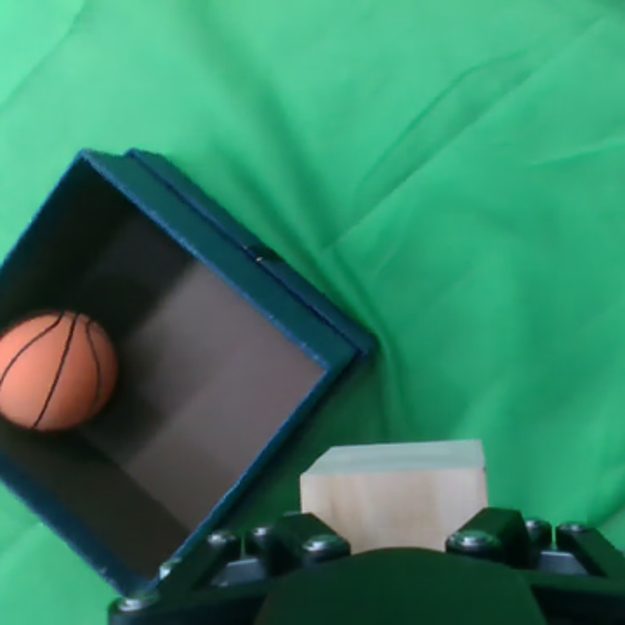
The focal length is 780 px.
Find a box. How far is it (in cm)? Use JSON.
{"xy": [134, 254], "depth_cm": 41.9}
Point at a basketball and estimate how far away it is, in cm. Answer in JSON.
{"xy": [49, 374], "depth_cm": 37.1}
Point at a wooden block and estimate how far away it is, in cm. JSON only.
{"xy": [396, 493], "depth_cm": 16.9}
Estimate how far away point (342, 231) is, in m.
0.404
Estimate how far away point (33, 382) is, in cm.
37.0
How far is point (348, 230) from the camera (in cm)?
40.3
